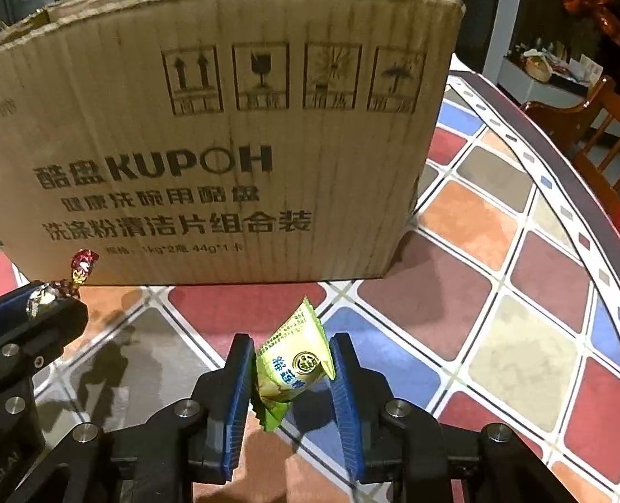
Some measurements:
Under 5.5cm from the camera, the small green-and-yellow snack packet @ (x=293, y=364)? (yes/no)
no
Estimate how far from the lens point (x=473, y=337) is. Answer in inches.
7in.
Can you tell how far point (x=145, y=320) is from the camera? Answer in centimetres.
It's 18cm away.
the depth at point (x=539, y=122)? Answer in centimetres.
It's 54cm away.
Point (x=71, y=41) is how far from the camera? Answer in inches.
I'd estimate 3in.
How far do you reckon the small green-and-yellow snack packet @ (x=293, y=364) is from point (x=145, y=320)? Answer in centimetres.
Close to 11cm.
